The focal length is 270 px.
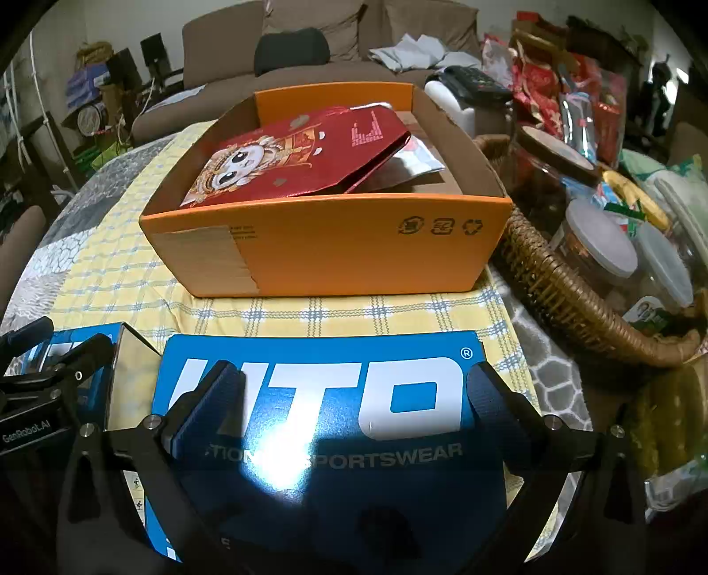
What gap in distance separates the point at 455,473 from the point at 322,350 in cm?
7.8

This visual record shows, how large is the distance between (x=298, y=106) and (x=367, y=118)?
0.21 meters

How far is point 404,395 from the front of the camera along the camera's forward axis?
104 mm

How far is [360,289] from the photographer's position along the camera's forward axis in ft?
0.65

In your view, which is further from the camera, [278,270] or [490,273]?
[490,273]

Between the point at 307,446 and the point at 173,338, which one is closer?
the point at 307,446

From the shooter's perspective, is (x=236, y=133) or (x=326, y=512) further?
(x=236, y=133)

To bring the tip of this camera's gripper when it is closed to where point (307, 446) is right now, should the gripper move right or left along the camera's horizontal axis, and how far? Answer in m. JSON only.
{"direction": "left", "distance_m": 0.018}

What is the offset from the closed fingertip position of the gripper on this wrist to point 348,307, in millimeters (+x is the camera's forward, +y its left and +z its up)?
(71, 4, 21)

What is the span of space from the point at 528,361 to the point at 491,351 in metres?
0.03

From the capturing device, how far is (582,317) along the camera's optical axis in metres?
0.13

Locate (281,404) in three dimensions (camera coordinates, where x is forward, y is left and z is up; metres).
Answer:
(0.103, 0.029, -0.049)

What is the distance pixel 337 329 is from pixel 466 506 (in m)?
0.14

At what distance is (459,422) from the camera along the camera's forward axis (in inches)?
3.74

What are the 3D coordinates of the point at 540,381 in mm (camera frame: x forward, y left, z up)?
(152, -134, -68)

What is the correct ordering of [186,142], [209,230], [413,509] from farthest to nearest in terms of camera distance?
[186,142] → [209,230] → [413,509]

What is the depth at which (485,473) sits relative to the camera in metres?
0.08

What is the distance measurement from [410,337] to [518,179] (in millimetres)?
192

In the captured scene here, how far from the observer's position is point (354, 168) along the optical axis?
146 millimetres

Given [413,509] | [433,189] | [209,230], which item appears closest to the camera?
[413,509]

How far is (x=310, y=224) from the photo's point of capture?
146 millimetres

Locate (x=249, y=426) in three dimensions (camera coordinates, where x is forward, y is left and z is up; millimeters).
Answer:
(96, 42, -58)

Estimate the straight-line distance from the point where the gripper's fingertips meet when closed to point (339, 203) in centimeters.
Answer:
7.9

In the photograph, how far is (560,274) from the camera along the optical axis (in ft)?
0.44

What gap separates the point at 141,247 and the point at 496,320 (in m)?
0.37

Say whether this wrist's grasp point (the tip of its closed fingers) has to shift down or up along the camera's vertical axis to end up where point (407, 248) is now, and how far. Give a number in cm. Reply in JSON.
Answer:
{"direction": "up", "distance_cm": 5.9}

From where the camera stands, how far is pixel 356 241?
0.16 meters
